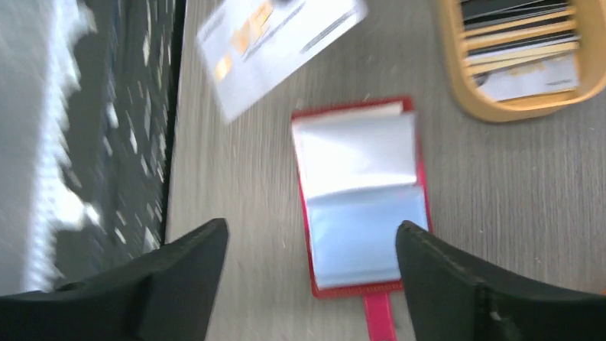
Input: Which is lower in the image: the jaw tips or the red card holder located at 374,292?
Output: the red card holder located at 374,292
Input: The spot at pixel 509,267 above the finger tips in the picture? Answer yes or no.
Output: no
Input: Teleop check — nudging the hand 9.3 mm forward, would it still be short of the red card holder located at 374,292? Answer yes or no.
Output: yes
